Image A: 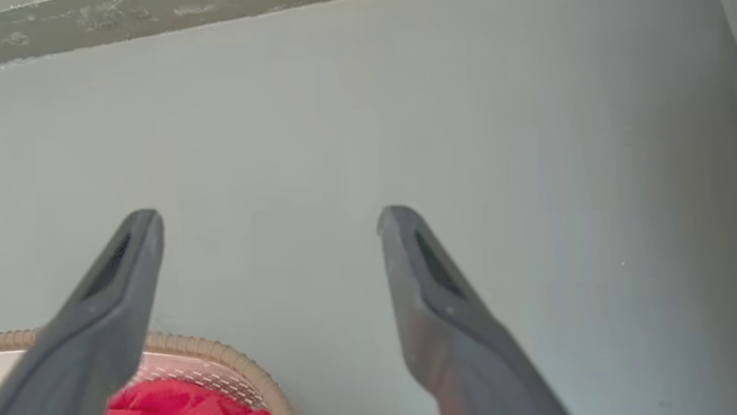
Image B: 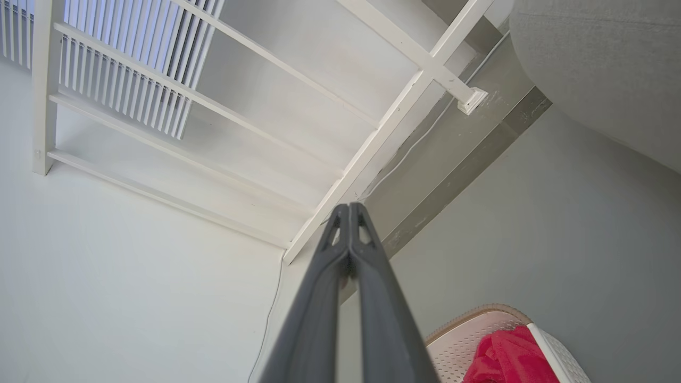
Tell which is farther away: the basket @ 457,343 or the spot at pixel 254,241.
the spot at pixel 254,241
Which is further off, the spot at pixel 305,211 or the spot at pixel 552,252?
the spot at pixel 305,211
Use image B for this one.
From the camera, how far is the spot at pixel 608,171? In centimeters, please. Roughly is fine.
approximately 43 cm
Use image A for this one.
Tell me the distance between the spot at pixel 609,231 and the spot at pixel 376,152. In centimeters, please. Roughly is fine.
approximately 17 cm
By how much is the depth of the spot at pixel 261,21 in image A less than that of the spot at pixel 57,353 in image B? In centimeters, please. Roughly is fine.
18 cm
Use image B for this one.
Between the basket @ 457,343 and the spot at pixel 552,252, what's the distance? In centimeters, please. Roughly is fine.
approximately 23 cm
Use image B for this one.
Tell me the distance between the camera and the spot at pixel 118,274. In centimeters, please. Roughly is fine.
approximately 81 cm
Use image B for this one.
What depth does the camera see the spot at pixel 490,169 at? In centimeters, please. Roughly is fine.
approximately 65 cm
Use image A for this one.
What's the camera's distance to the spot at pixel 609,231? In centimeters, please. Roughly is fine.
approximately 40 cm
